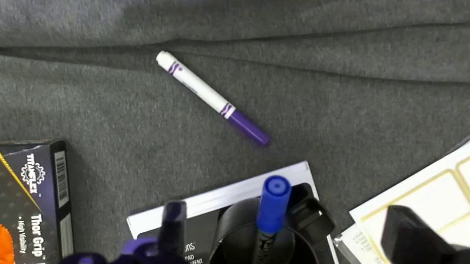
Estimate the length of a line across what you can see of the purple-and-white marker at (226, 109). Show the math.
Physical size ≈ 13.8 cm
Edges: (158, 53), (267, 143)
Size in the image = √((267 − 158)² + (143 − 53)²) = 141 px
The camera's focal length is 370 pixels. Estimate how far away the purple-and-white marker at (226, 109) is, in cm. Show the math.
Depth = focal length × physical size ÷ size in the image = 370 × 13.8 ÷ 141 = 36.2 cm
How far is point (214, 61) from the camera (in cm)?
36.7
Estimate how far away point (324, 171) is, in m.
0.373
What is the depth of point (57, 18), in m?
0.347
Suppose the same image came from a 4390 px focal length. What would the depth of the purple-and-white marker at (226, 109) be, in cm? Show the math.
Depth = focal length × physical size ÷ size in the image = 4390 × 13.8 ÷ 141 = 429.7 cm
